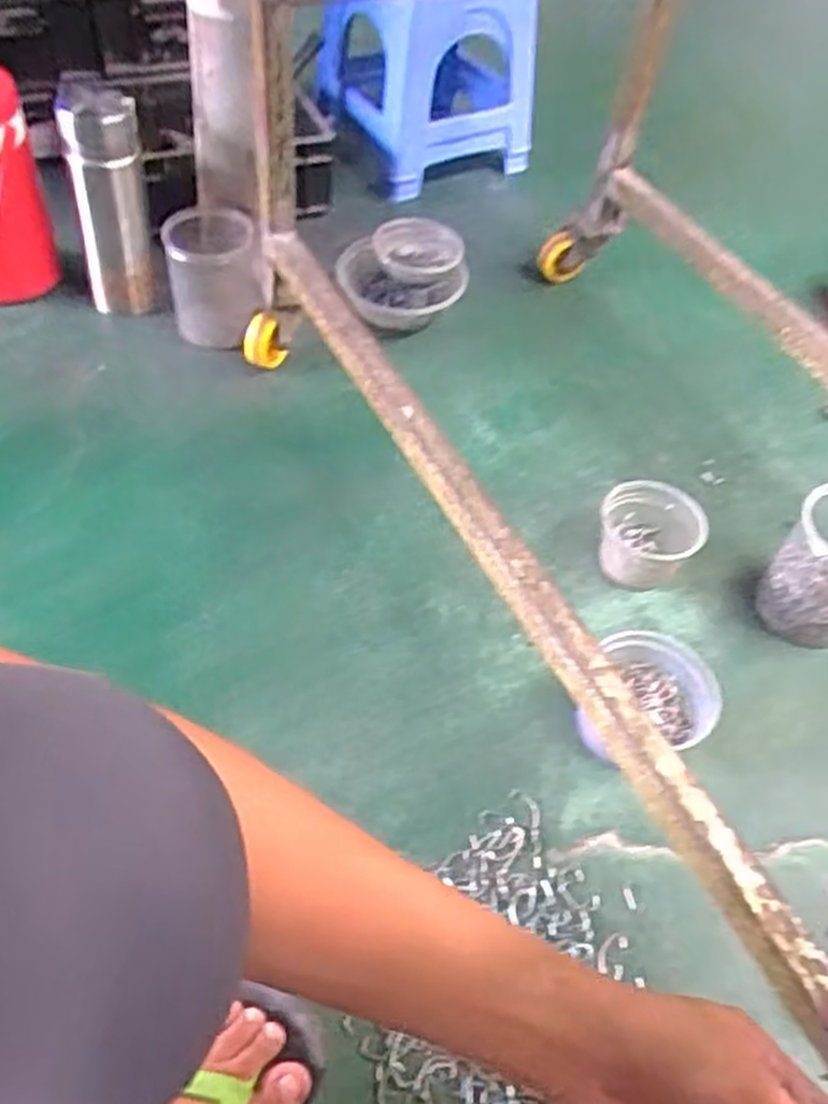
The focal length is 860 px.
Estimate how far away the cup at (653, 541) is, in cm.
91.1
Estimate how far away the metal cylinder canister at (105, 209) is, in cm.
102.1
